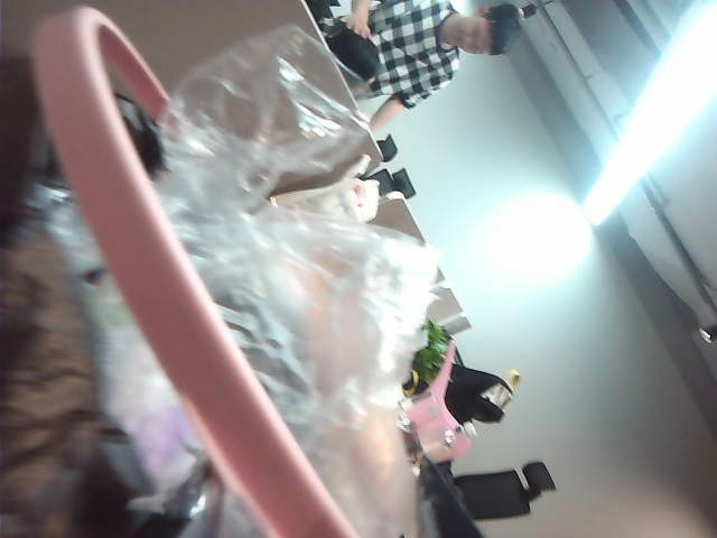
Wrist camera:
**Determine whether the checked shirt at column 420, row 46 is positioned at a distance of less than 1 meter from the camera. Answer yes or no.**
no

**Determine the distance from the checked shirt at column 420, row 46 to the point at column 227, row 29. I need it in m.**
approximately 1.70 meters

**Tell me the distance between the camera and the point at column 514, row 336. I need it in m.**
approximately 4.85 meters

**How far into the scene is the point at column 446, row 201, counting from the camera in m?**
approximately 5.15 meters

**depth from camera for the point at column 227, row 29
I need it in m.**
approximately 0.59 meters

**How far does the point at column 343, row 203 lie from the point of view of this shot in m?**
approximately 0.98 meters

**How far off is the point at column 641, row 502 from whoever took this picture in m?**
approximately 4.55 meters

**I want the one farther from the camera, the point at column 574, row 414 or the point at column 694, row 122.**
the point at column 574, row 414

